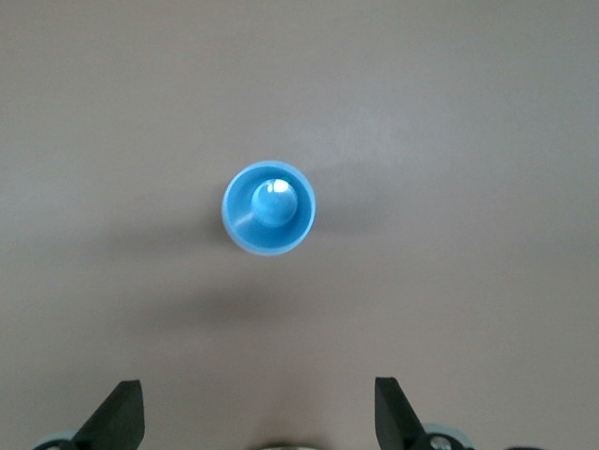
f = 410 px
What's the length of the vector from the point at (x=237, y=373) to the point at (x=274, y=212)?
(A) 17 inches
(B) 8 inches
B
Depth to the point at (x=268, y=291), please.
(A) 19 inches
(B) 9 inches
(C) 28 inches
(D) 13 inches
A
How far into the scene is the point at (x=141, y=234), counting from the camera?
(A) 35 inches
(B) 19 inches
B
